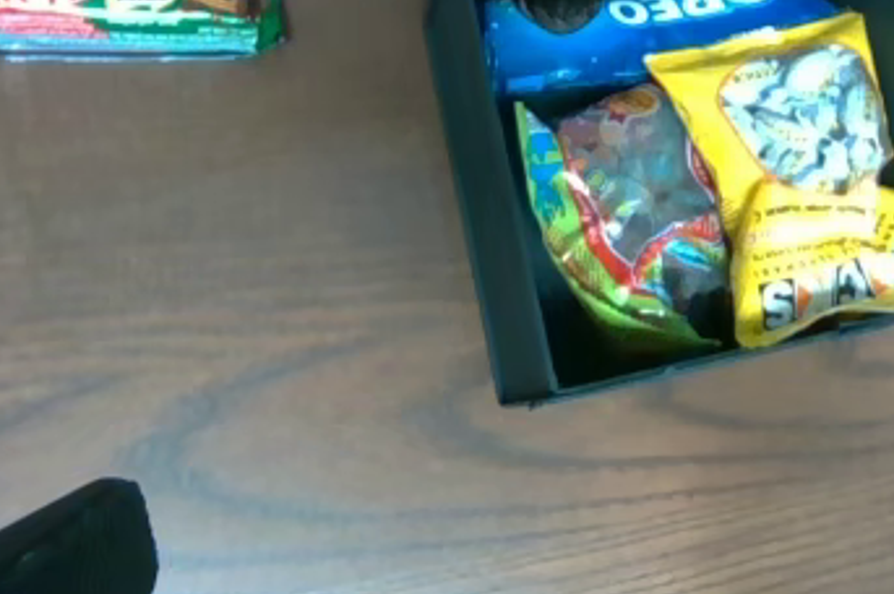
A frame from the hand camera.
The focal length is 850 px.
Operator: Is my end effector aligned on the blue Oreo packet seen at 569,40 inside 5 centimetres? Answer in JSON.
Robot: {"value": true}
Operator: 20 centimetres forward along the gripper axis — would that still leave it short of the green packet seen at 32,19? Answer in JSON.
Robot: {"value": true}
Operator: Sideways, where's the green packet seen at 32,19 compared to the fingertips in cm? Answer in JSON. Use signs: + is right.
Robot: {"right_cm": -19.7}
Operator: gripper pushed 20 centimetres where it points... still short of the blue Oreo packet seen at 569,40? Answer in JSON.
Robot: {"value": true}
